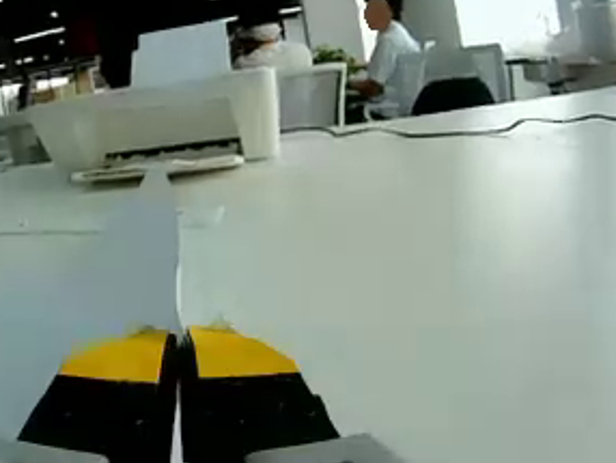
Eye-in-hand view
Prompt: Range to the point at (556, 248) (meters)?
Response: 0.27 m

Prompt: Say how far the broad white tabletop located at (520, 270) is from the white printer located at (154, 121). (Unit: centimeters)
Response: 63 cm

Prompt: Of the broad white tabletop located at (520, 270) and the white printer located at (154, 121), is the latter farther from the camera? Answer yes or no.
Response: yes

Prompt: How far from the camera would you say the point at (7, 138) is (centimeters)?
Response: 95 cm

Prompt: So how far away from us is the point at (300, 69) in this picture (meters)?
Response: 1.88 m

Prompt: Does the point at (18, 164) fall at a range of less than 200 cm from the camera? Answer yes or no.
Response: yes

